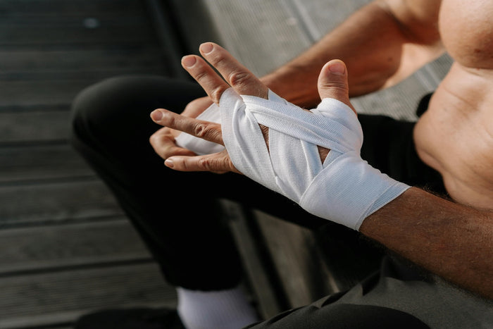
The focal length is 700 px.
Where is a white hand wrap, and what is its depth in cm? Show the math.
Location: (301, 156)
Edge pixels: (219, 106), (387, 202)
Span in the image = √((387 - 219)² + (202 - 106)²) = 193 px
True span ≈ 17.0 cm
Depth = focal length · true span / span in the image = 700 · 17.0 / 193 = 61.7 cm
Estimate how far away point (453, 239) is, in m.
0.61
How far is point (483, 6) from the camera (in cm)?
68.9
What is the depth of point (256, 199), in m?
0.79
